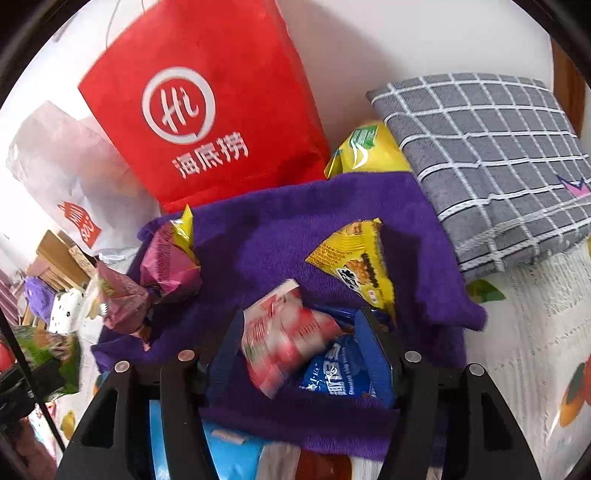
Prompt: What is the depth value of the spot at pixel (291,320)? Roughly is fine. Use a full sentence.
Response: The spot at pixel (291,320) appears at a camera distance of 139 millimeters.

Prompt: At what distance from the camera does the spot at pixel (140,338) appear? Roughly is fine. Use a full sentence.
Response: Seen from the camera, the spot at pixel (140,338) lies at a depth of 187 millimeters.

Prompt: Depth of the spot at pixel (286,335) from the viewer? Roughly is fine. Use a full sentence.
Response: From the look of it, the spot at pixel (286,335) is 134 millimeters from the camera.

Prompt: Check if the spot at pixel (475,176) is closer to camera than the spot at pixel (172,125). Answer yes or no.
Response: Yes

